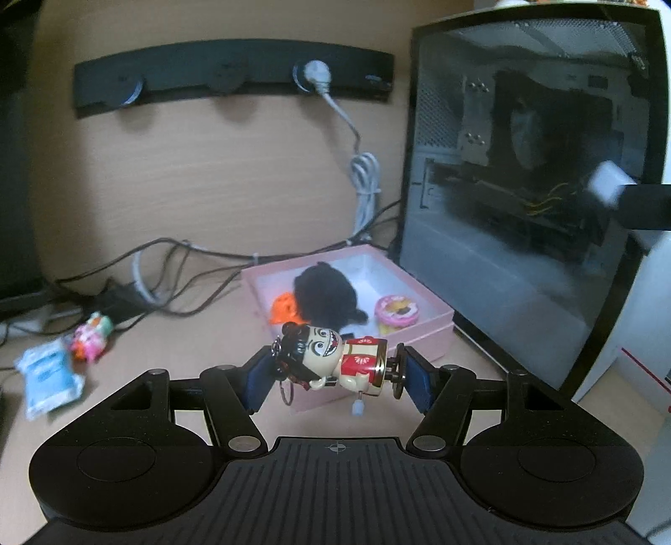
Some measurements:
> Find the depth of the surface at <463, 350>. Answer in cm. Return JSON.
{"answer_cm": 38}
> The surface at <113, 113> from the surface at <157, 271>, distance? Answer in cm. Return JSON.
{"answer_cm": 26}
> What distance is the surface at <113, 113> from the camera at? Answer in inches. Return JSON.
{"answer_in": 13}
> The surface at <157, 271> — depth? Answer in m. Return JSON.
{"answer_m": 0.45}
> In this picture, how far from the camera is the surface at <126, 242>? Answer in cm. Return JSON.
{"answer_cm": 41}
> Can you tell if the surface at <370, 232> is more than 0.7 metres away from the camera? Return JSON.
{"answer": false}
